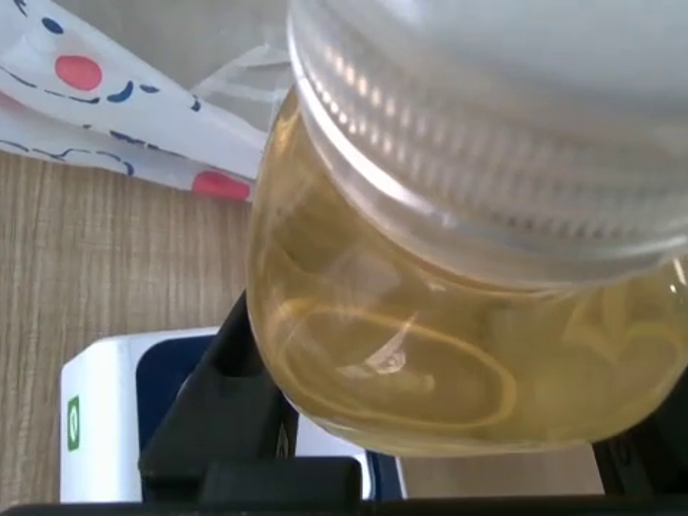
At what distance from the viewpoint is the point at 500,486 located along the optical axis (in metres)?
0.29

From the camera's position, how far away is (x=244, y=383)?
0.266 feet

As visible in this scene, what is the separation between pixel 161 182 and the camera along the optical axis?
0.762 feet

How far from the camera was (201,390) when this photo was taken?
0.264 feet

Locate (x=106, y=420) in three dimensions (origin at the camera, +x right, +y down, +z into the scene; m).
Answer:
(-0.071, 0.049, 0.147)

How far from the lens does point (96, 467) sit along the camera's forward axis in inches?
5.65

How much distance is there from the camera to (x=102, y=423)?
0.15 metres

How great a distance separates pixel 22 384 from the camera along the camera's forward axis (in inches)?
7.22

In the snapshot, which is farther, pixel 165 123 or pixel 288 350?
pixel 165 123

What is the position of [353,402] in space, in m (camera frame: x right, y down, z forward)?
(0.002, 0.022, 0.073)

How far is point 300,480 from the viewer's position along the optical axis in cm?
6.4

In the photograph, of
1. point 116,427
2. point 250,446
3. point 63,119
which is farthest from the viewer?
point 63,119

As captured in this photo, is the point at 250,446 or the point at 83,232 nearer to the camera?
the point at 250,446

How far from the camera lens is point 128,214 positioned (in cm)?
22.9

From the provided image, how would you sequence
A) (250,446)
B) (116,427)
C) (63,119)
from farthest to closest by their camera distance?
(63,119) → (116,427) → (250,446)

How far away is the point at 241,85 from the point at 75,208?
0.12 meters

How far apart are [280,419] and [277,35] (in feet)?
0.99

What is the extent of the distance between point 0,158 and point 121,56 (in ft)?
0.26

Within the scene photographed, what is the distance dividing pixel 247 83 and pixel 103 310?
162 millimetres

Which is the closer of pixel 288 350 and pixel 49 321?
pixel 288 350

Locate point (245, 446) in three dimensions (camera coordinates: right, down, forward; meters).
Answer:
(-0.014, 0.028, 0.071)

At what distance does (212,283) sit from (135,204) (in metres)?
0.05
